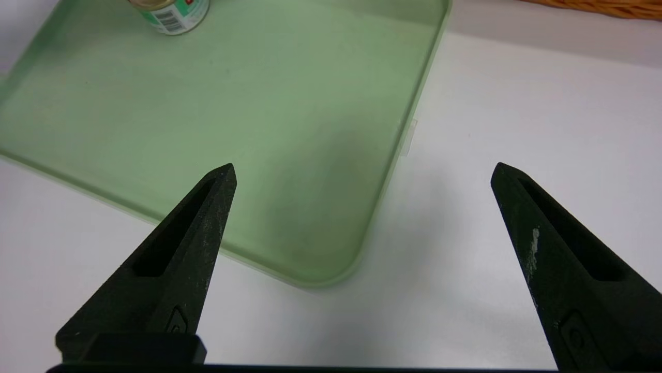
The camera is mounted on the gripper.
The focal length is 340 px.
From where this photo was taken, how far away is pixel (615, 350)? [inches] 2.4 inches
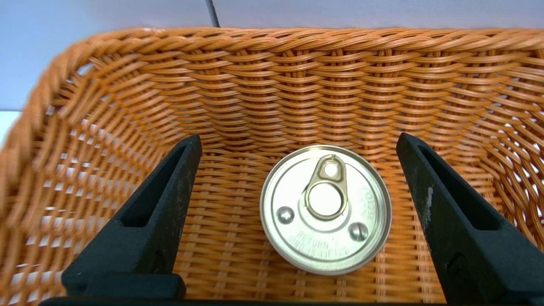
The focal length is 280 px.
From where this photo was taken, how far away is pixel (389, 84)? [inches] 6.1 inches
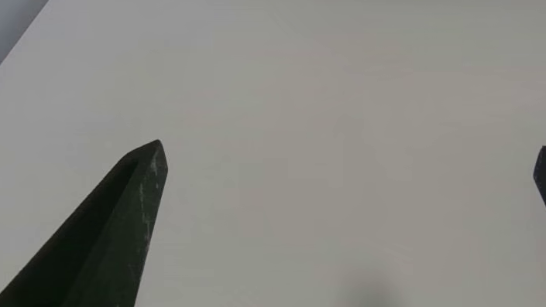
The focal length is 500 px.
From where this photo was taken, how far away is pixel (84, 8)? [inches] 17.1 inches
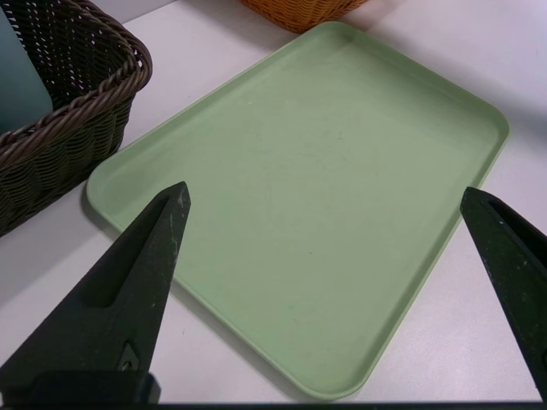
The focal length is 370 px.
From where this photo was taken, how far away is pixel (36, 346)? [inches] 2.6 inches
